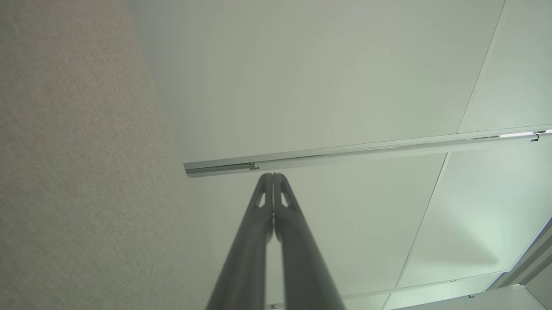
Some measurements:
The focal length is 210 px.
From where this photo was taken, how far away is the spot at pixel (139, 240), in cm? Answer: 24.4cm
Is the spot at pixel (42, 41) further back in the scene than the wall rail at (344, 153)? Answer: no
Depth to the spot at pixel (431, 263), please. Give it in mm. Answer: 1267mm
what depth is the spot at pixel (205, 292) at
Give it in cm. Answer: 43.4cm
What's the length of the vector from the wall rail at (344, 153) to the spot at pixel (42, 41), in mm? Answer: 799mm
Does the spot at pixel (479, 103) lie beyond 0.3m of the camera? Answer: yes
